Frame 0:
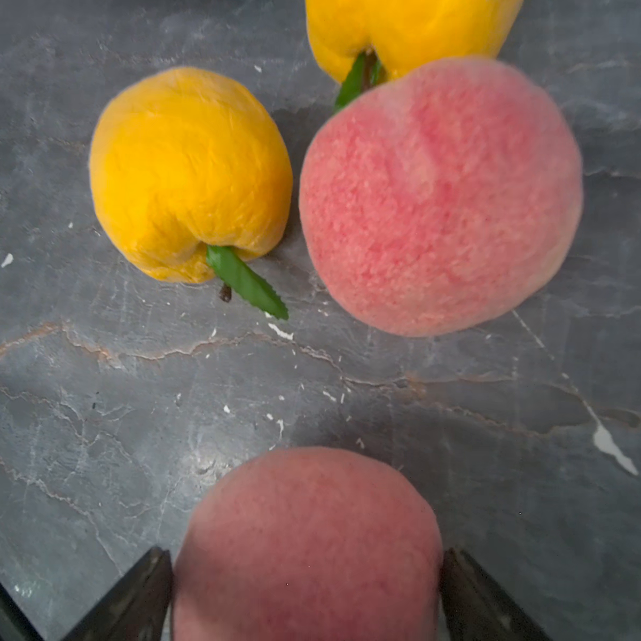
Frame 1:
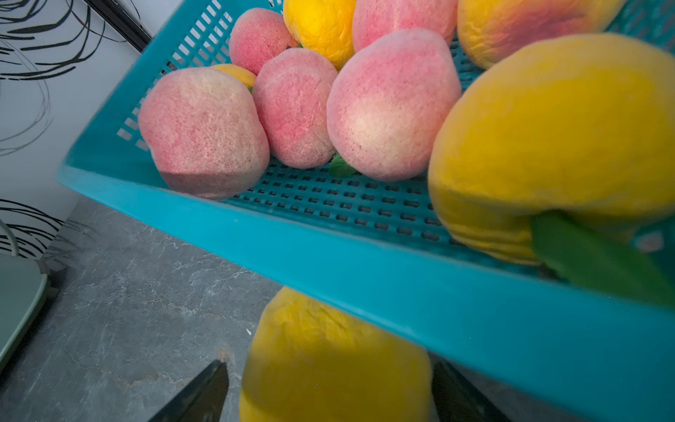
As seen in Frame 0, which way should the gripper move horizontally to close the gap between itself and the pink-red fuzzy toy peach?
right
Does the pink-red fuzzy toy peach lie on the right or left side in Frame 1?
left
